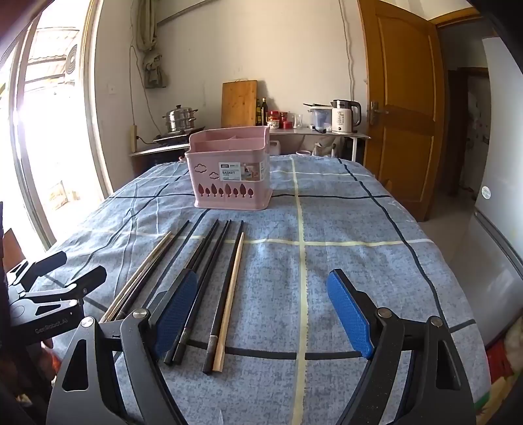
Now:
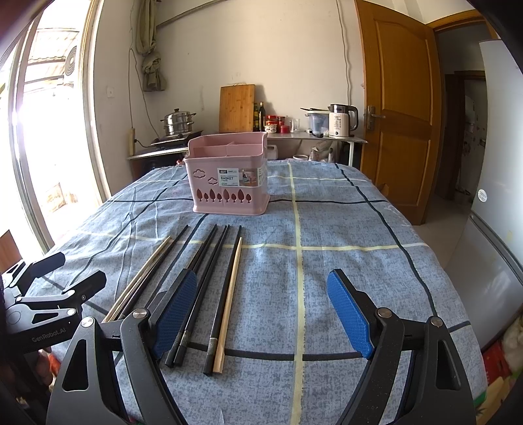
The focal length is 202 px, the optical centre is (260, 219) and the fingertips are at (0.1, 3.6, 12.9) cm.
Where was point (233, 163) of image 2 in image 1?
[234, 157]
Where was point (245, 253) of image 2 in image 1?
[247, 248]
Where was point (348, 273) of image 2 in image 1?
[352, 269]
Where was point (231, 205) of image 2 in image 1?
[233, 200]
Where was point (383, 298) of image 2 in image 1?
[388, 295]
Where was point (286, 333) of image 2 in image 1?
[288, 330]
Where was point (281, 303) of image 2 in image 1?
[284, 300]
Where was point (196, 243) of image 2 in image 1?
[197, 238]
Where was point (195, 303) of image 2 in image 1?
[196, 300]
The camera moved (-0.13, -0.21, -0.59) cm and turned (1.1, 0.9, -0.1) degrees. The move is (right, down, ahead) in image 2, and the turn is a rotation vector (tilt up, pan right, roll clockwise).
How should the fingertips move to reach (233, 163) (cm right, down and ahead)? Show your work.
Same point in image 1: (234, 157)
Lens distortion: small
With the camera's turn undone = (234, 157) rotated by (-1.1, -0.9, 0.1) degrees = (231, 161)
Parallax in x = 231 − 233 = -2 px, too small to triangulate
Depth ≈ 33.0 cm
Right of the camera ≈ -4.6 cm
Down from the camera ≈ -9.5 cm
Offset = (right, down, depth) − fingertips = (-4.6, -9.5, 33.0) − (0.1, 3.6, 12.9) = (-4.7, -13.1, 20.1) cm
Is that point where the fingertips would close? no
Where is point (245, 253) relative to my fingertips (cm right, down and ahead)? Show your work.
Same point in image 1: (247, 248)
Lens distortion: small
With the camera's turn undone = (247, 248) rotated by (-1.1, -0.9, 0.1) degrees = (244, 252)
Parallax in x = 244 − 245 = -1 px, too small to triangulate
Depth ≈ 27.4 cm
Right of the camera = (x − centre x) × depth ÷ focal length = (245 − 260) × 27.4 ÷ 202 = -2.0 cm
Down from the camera = (y − centre y) × depth ÷ focal length = (253 − 219) × 27.4 ÷ 202 = 4.6 cm
Offset = (right, down, depth) − fingertips = (-2.0, 4.6, 27.4) − (0.1, 3.6, 12.9) = (-2.1, 1.0, 14.5) cm
Is that point where the fingertips would close? no
